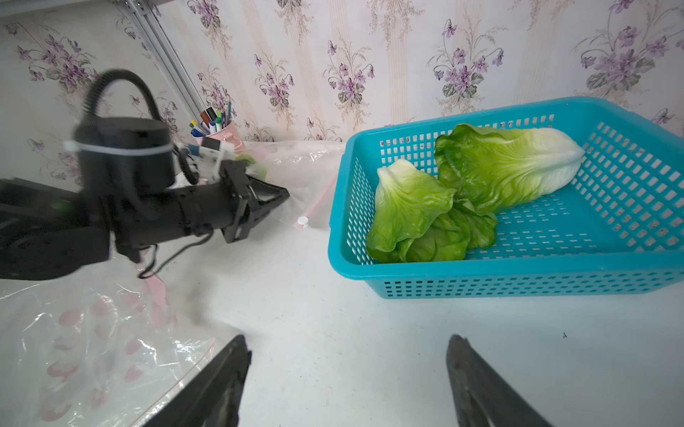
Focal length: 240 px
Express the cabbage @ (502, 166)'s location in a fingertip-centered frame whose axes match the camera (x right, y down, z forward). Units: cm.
(20.2, -10.5, 21.3)

